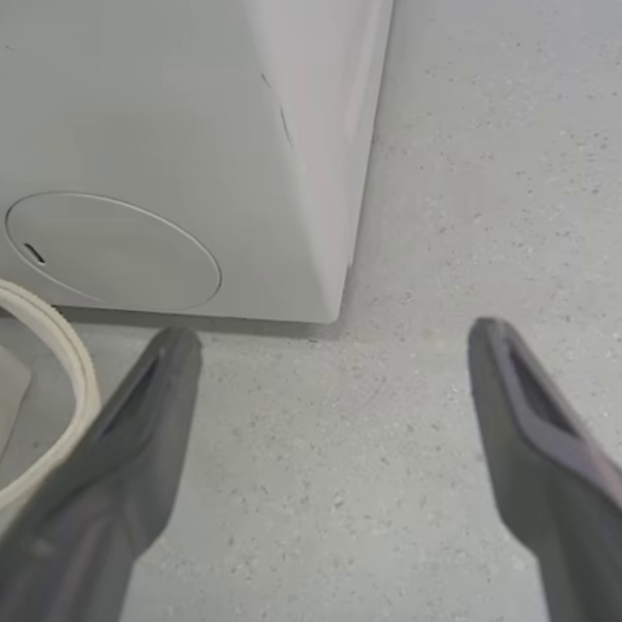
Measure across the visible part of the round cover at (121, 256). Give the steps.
Physical span: about 10.9 cm
Edges: (5, 213), (218, 292)
Apparent span = sqrt((218 - 5)^2 + (292 - 213)^2) = 227 px
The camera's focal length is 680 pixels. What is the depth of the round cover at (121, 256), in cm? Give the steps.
Depth = focal length * physical span / apparent span = 680 * 10.9 / 227 = 32.7 cm
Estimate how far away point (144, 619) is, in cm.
32.6
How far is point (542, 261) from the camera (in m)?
0.419
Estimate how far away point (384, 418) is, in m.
0.368
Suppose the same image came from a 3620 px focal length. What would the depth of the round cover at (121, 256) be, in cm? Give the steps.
Depth = focal length * physical span / apparent span = 3620 * 10.9 / 227 = 173.8 cm
